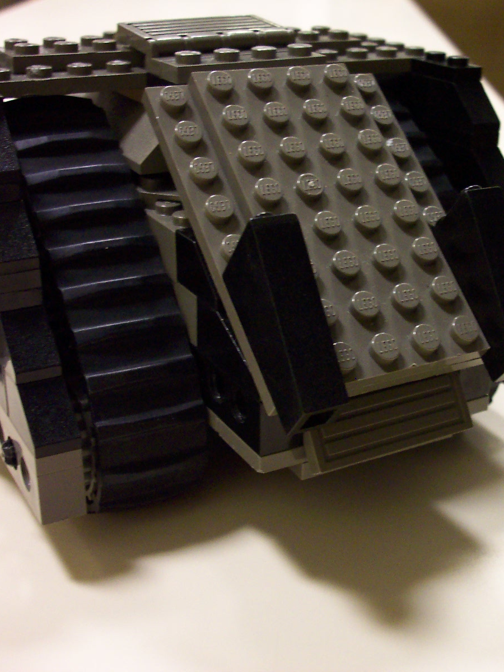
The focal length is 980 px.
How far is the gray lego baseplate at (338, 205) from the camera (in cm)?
17.1
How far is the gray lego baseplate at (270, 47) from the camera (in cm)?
21.8
